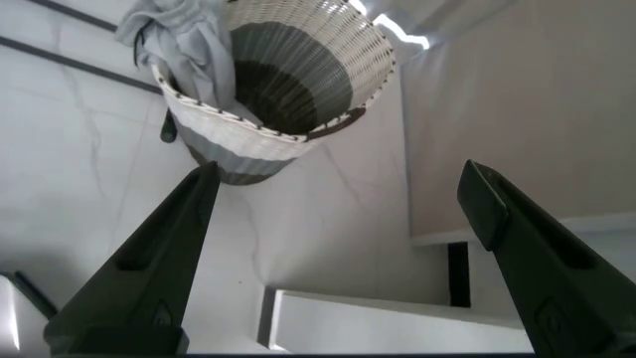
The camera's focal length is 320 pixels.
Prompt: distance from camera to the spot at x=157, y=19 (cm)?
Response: Approximately 47.4 centimetres.

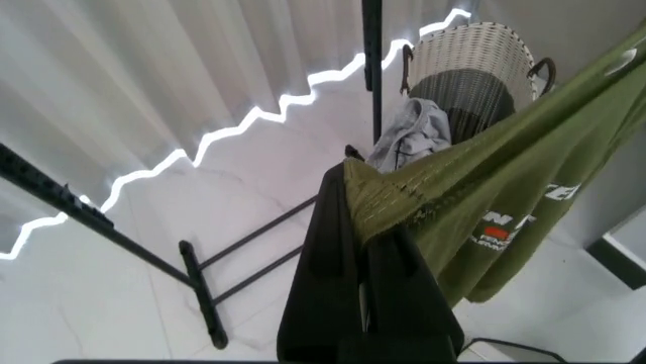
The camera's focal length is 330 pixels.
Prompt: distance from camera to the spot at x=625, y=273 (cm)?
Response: Approximately 90.1 centimetres.

